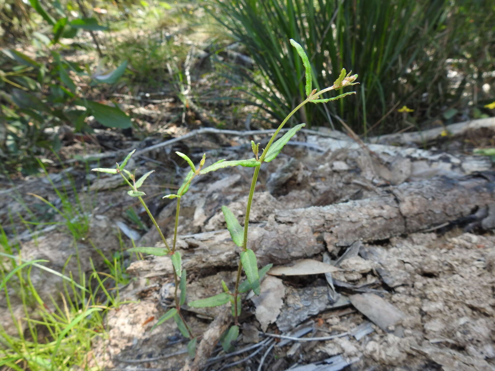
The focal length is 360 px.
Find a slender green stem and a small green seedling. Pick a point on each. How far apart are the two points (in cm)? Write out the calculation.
Slender green stem: pixel (251, 195), depth ~ 24.6 cm
Small green seedling: pixel (229, 214), depth ~ 29.2 cm
Gap in the image plane ~ 2.5 cm
Depth gap = 29.2 - 24.6 = 4.6 cm
Distance = sqrt(gap in the image plane**2 + depth gap**2) = sqrt(2.5**2 + 4.6**2) = 5.2 cm
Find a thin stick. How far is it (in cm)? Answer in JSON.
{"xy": [305, 338], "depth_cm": 32.7}
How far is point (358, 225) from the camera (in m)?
0.389
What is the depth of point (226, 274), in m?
0.391
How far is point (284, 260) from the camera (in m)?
0.371
